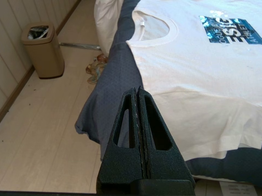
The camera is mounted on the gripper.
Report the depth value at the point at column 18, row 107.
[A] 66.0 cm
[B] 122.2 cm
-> B
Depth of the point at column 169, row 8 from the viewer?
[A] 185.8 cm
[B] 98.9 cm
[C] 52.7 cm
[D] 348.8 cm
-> C
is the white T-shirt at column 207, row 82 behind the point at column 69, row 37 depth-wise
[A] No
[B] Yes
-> A
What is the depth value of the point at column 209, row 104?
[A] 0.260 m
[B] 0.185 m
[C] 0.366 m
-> C
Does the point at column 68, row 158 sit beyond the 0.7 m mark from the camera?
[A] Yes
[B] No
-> A
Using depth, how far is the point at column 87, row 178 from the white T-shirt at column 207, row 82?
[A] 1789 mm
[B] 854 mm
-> B
